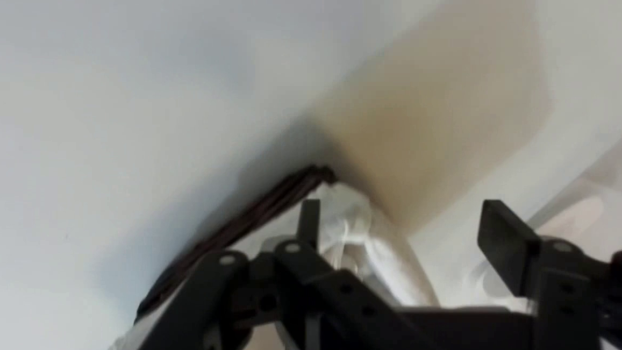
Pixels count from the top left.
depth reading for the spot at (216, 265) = 0.112 meters
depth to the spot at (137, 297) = 0.294 meters
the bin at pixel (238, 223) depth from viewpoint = 0.263 meters
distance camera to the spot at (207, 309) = 0.095 meters
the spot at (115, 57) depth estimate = 0.217 meters
